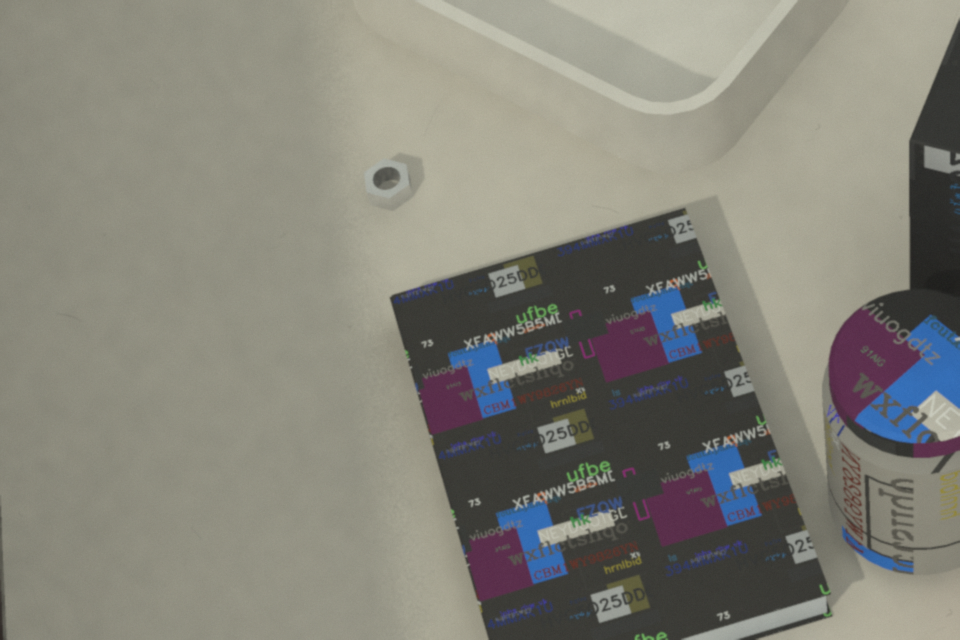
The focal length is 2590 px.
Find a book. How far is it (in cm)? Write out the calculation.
Location: (608, 446)
Edges: (449, 504), (761, 411)
Size in the image = sqrt((761 - 449)^2 + (504 - 411)^2) = 326 px
Actual size: about 13.1 cm
Distance from the camera = focal length * actual size / size in the image = 2590 * 13.1 / 326 = 104.1 cm
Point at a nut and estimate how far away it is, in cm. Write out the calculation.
Location: (386, 174)
Edges: (384, 159), (392, 210)
Size in the image = sqrt((392 - 384)^2 + (210 - 159)^2) = 52 px
Actual size: about 2.4 cm
Distance from the camera = focal length * actual size / size in the image = 2590 * 2.4 / 52 = 119.5 cm
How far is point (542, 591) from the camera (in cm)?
101.4
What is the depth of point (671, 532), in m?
1.020
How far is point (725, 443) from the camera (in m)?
1.038
